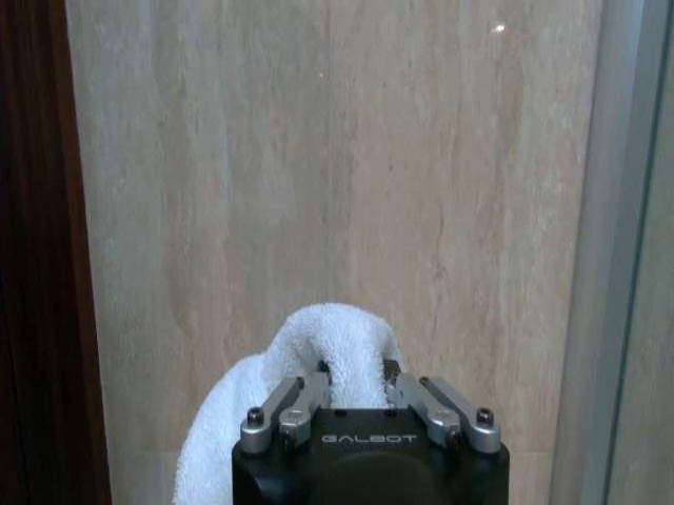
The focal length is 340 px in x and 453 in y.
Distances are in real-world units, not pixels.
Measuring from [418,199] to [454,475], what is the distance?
264 millimetres

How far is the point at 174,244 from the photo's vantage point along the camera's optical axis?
358 millimetres

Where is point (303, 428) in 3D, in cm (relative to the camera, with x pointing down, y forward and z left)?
(4.6, 12.1, 1.3)

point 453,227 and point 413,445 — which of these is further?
point 453,227

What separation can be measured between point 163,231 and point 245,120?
0.12m

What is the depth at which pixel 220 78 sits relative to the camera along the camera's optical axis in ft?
1.10

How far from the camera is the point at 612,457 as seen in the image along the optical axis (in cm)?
34.4

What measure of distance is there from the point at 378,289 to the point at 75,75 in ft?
1.13

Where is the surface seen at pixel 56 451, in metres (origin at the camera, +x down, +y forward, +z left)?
(0.150, 0.349, 0.295)

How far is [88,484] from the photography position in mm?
352

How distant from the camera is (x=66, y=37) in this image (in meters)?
0.31

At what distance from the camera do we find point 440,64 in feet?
1.10

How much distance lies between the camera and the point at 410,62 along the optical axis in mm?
334

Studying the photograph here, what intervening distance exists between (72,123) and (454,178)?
0.37 meters

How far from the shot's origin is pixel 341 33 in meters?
0.33

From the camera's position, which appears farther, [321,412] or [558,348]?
[558,348]

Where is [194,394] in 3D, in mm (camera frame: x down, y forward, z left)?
(114, 379, 164)

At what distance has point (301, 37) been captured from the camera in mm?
331

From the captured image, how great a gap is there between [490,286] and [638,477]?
8.31 inches

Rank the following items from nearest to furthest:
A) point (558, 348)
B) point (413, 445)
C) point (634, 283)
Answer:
point (413, 445) → point (634, 283) → point (558, 348)

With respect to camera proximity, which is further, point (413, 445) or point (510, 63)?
point (510, 63)

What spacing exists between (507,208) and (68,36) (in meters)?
0.44

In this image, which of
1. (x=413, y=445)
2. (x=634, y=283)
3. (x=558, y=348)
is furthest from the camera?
(x=558, y=348)
